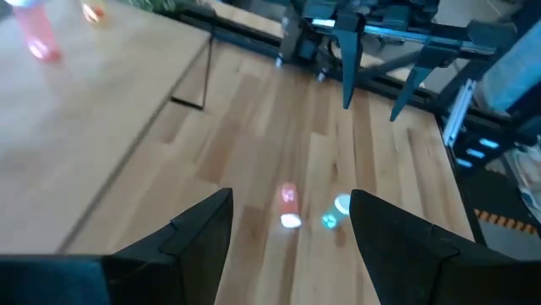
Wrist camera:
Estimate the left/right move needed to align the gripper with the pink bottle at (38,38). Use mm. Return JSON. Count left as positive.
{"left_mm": 238}
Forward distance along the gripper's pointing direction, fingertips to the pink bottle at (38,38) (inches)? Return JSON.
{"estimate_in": 7.4}
